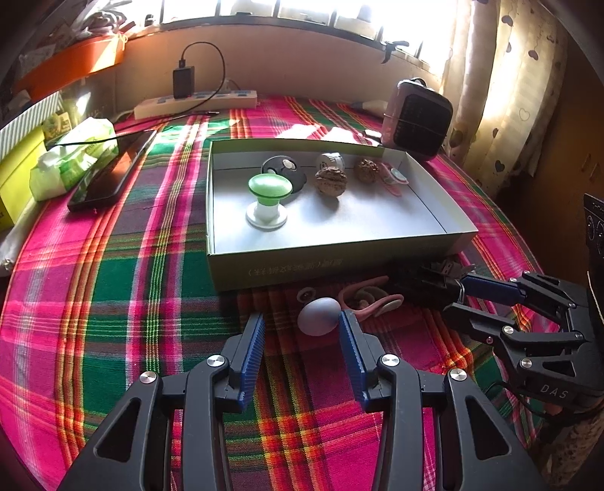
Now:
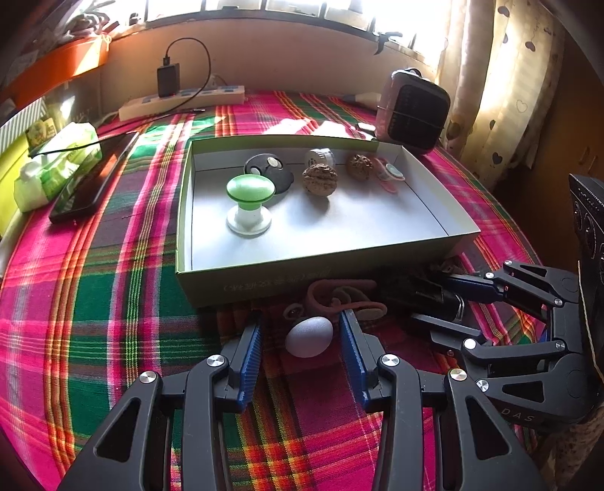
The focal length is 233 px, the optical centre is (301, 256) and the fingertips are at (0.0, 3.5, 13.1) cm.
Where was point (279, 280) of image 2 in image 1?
[298, 266]
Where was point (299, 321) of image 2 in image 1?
[311, 301]
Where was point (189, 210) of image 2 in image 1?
[211, 203]
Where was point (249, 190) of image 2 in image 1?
[269, 187]
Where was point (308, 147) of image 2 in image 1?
[319, 151]
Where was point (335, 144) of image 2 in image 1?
[344, 149]
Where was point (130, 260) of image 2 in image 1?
[152, 246]
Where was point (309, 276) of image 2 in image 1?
[324, 264]
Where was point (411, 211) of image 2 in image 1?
[414, 212]
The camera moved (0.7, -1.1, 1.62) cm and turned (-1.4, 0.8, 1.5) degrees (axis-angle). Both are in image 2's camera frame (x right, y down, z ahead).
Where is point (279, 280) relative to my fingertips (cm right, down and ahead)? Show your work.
Same point in image 1: (298, 266)
Lens distortion: small
With the camera's turn undone = (298, 266) rotated by (1.4, -0.8, -1.5) degrees = (295, 260)
Shift in y = 260 - 280 = -20 px
Pixels from centre = 260 - 256 = 4 px
Depth = (focal length * move down - pixels from centre * move ahead) / shift = (233 * (-1.1) - 4 * 1.62) / (-20) = (-256.3 - 6.48) / (-20) = -262.78 / (-20) = 13.1 cm
Right of the camera = (x - centre x) * depth / focal length = (279 - 301) * 13.1 / 233 = -1.2 cm
Down from the camera = (y - centre y) * depth / focal length = (280 - 256) * 13.1 / 233 = 1.3 cm
Offset = (right, down, depth) - fingertips = (-1.2, 1.3, 13.1) - (0.0, 3.5, 13.1) = (-1.2, -2.2, 0.0) cm
Would the fingertips close on that exact spot? no
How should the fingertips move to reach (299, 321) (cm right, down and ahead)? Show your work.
Same point in image 1: (311, 301)
Lens distortion: small
With the camera's turn undone = (311, 301) rotated by (1.4, -0.8, -1.5) degrees = (309, 295)
Shift in y = 295 - 321 = -26 px
Pixels from centre = 295 - 256 = 39 px
Depth = (focal length * move down - pixels from centre * move ahead) / shift = (233 * (-1.1) - 39 * 1.62) / (-26) = (-256.3 - 63.18) / (-26) = -319.48 / (-26) = 12.3 cm
Right of the camera = (x - centre x) * depth / focal length = (299 - 301) * 12.3 / 233 = -0.1 cm
Down from the camera = (y - centre y) * depth / focal length = (321 - 256) * 12.3 / 233 = 3.4 cm
Offset = (right, down, depth) - fingertips = (-0.1, 3.4, 12.3) - (0.0, 3.5, 13.1) = (-0.1, -0.1, -0.8) cm
Would the fingertips close on that exact spot? yes
